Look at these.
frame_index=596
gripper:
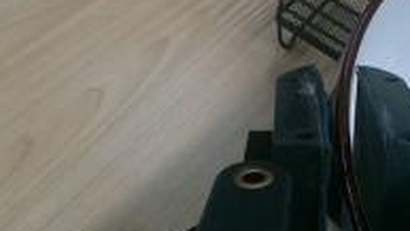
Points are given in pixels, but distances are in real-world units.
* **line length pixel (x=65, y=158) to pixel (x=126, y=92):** 4.7 centimeters
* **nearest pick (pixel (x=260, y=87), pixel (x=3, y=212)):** Pixel (x=3, y=212)
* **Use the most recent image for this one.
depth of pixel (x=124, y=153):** 24.3 centimeters
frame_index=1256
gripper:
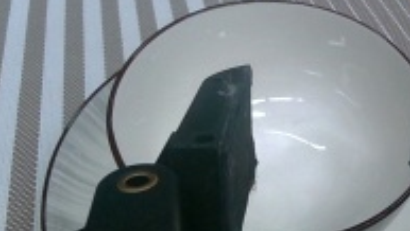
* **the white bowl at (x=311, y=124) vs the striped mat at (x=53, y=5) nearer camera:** The white bowl
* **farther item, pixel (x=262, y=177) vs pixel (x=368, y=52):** Pixel (x=262, y=177)
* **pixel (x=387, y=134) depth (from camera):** 17.8 centimeters
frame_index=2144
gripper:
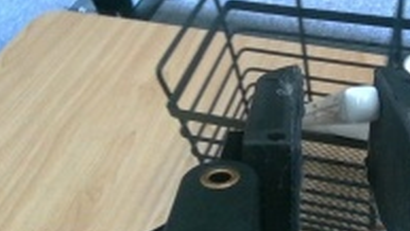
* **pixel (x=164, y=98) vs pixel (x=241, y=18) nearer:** Pixel (x=164, y=98)
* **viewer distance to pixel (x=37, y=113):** 43.3 centimeters
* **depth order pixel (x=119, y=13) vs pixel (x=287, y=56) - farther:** Pixel (x=119, y=13)
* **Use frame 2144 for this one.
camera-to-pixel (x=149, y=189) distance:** 35.4 centimeters
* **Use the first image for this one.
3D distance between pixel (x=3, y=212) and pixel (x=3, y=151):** 3.1 centimeters
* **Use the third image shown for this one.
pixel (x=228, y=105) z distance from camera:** 38.7 centimeters
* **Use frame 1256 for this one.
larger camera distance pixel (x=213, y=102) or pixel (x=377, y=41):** Pixel (x=377, y=41)
